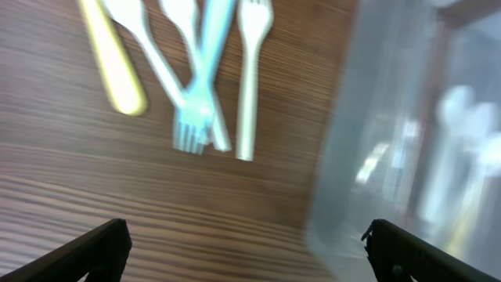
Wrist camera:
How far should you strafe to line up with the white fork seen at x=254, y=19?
right by 0.4 cm
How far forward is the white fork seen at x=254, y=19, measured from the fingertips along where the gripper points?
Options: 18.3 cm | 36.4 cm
18.3 cm
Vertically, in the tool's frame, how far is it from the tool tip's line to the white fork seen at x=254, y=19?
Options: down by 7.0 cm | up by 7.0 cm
up by 7.0 cm
